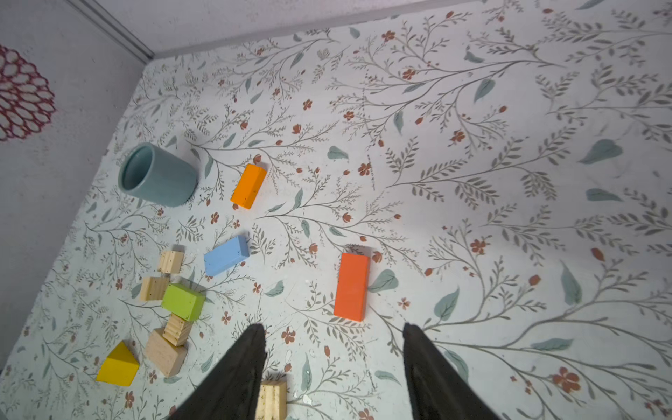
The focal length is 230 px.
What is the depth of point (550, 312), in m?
0.193
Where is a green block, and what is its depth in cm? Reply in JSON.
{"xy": [183, 302], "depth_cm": 31.3}
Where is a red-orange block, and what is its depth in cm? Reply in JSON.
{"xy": [351, 286], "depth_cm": 24.0}
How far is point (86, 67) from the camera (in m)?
0.541
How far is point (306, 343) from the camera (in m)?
0.255
